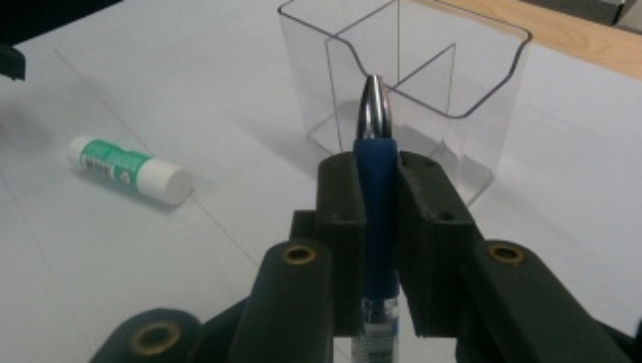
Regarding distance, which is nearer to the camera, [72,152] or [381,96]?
[381,96]

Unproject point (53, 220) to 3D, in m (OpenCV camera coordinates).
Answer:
(-0.181, 0.026, 0.294)

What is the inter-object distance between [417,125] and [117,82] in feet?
1.03

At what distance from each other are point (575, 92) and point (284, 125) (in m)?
0.22

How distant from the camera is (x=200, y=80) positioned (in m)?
0.38

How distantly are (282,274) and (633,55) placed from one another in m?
0.43

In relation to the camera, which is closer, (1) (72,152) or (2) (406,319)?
(2) (406,319)

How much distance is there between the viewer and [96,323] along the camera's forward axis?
0.24 metres

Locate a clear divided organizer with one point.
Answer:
(404, 78)

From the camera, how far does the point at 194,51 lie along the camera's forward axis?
41.7 centimetres

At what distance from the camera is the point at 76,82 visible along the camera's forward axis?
40.6 cm

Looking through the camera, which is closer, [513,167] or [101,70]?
[513,167]

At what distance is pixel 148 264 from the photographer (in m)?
0.26

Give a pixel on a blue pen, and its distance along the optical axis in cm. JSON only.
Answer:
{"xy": [375, 140], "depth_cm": 10.4}

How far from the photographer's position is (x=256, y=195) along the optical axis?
284 mm

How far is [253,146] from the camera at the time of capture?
12.39 inches

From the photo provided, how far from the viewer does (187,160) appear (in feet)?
1.04

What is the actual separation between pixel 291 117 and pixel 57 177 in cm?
18.1

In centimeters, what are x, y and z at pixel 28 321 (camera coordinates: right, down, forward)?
(-16.4, 7.8, 24.6)
